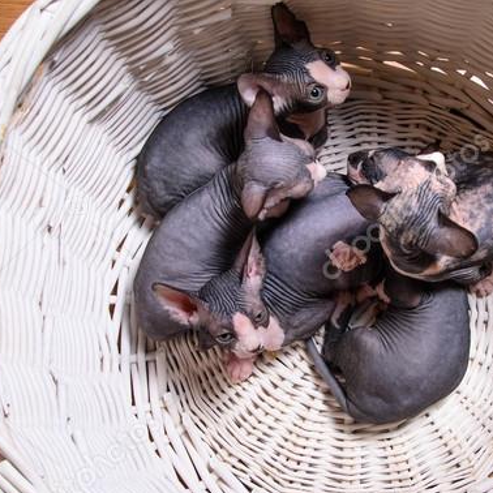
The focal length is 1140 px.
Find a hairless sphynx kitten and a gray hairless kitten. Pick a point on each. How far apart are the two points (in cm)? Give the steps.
Hairless sphynx kitten: pixel (226, 116), depth ≈ 78.0 cm
Gray hairless kitten: pixel (223, 247), depth ≈ 77.1 cm
Offset in the image plane ≈ 9.0 cm
Depth offset = 78.0 − 77.1 = 0.9 cm
Total distance = √(offset in the image plane² + depth offset²) = √(9.0² + 0.9²) = 9.0 cm
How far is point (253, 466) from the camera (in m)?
0.781
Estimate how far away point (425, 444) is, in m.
0.795
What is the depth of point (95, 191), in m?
0.769
